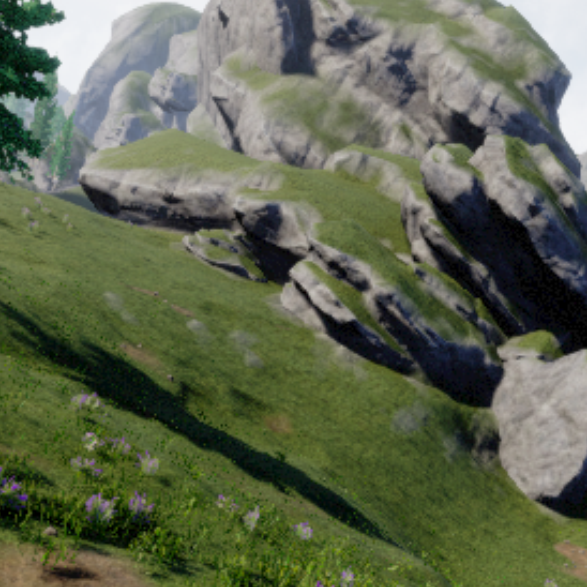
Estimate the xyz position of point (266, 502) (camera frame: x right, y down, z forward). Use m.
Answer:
(-0.87, 6.85, 21.55)

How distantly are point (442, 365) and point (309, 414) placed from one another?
41.8 feet

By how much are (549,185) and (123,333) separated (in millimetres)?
29953

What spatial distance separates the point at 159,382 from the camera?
2846 centimetres

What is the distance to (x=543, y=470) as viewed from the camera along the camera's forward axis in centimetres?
3938

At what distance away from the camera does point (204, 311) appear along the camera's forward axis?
3923cm

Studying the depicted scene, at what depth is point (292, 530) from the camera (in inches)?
770

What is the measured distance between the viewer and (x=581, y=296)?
44871 millimetres

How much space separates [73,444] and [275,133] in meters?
55.8

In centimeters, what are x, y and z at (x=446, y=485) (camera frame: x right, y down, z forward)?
(823, 1032, 3569)

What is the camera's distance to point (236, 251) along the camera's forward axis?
51578 mm

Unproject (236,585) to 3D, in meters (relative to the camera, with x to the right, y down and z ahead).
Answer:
(-0.97, 5.03, 11.03)

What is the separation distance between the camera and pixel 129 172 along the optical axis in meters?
58.4

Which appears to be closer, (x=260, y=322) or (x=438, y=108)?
(x=260, y=322)

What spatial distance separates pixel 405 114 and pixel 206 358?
46596 mm

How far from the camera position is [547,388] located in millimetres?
41914

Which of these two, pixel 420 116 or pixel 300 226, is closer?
pixel 300 226

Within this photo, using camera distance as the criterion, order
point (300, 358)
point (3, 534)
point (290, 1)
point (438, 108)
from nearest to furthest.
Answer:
1. point (3, 534)
2. point (300, 358)
3. point (438, 108)
4. point (290, 1)

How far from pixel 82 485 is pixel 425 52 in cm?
6599

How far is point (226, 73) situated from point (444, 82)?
23244mm

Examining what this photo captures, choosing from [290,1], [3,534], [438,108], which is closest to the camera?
[3,534]

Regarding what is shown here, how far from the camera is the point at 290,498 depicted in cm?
2343

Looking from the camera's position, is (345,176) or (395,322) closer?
(395,322)
